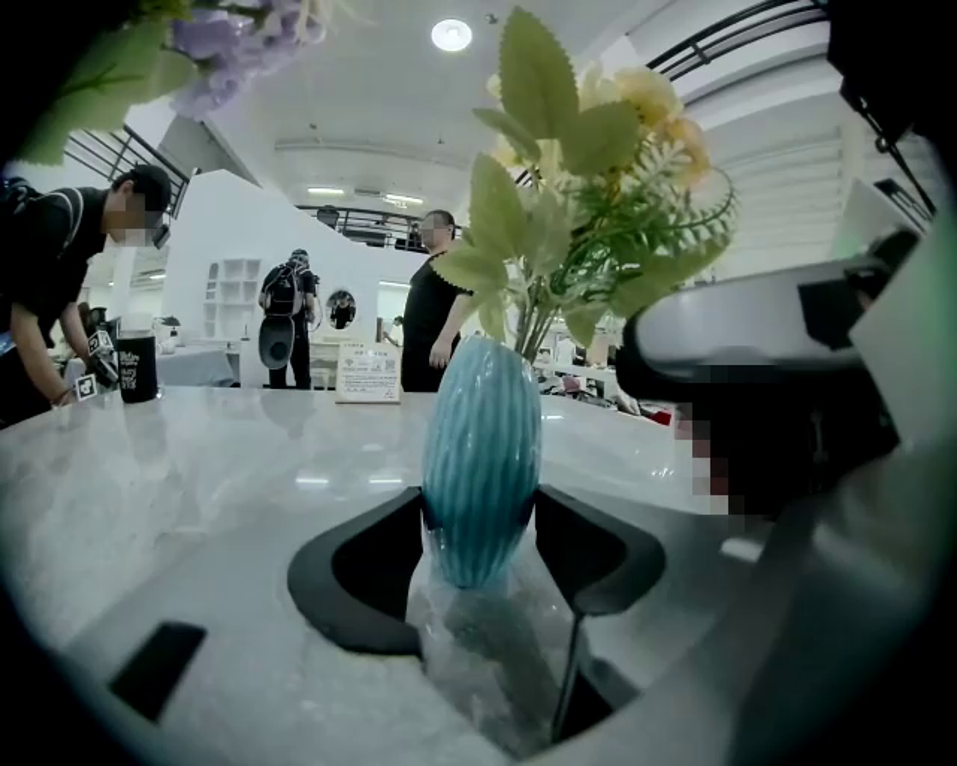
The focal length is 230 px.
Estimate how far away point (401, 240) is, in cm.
461.7
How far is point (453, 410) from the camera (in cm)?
6.8
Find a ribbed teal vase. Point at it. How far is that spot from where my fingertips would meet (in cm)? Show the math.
Where the fingertips would meet: pixel (494, 480), depth ~ 11.0 cm
Ribbed teal vase: pixel (483, 440), depth ~ 6.4 cm
Ahead = object depth - fingertip depth = 6.4 - 11.0 = -4.6 cm
Right of the fingertips ~ -0.6 cm
Down from the fingertips ~ -3.5 cm
Distance = sqrt(ahead**2 + right**2 + down**2) = sqrt((-4.6)**2 + (-0.6)**2 + (-3.5)**2) = 5.8 cm
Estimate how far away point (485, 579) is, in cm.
8.9
